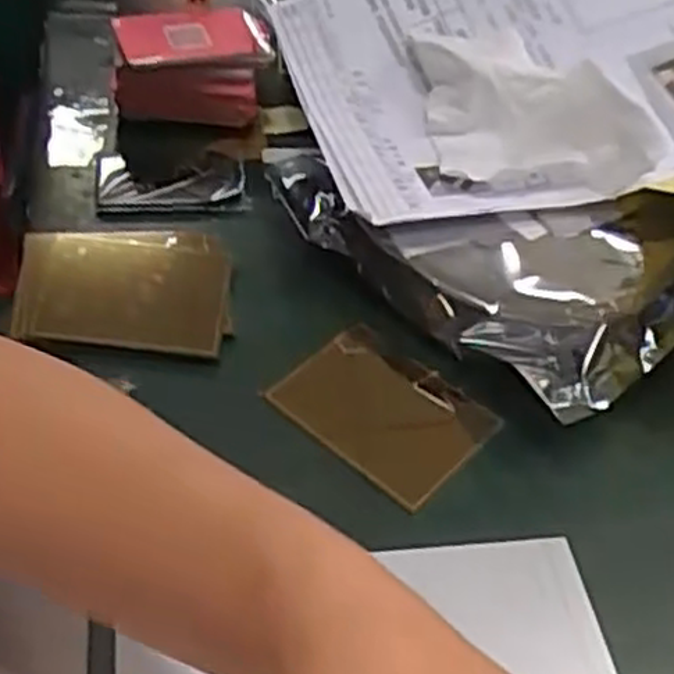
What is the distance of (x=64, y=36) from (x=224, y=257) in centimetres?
29.1

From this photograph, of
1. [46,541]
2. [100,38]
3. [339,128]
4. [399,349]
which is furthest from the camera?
[100,38]

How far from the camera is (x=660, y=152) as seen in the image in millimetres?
526

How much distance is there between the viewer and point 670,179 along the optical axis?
0.522 meters

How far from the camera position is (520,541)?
0.444m

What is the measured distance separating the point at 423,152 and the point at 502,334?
0.129 m

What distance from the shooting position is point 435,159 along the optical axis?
54.7 cm

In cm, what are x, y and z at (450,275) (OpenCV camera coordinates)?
(5.9, -3.2, 50.7)

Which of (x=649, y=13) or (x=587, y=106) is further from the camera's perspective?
(x=649, y=13)

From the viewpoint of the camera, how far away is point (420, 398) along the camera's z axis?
548mm

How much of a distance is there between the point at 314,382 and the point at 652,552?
0.709 feet

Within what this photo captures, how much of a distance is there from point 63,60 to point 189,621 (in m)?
0.565

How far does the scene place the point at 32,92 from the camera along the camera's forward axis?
633 mm

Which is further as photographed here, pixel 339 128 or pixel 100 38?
pixel 100 38

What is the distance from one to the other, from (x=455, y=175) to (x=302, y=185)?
95 millimetres

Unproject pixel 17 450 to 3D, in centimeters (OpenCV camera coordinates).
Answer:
(-9.8, 3.5, 29.1)

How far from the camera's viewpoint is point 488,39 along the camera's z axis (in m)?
0.597

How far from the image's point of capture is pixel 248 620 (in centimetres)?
23.7

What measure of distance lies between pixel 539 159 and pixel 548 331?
0.107m

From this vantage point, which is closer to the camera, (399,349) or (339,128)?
(399,349)

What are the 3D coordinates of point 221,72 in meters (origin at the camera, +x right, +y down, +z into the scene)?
(-0.072, -0.165, 0.602)

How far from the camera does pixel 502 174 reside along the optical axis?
53.7 centimetres

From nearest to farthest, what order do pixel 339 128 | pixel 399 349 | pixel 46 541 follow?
pixel 46 541 → pixel 399 349 → pixel 339 128
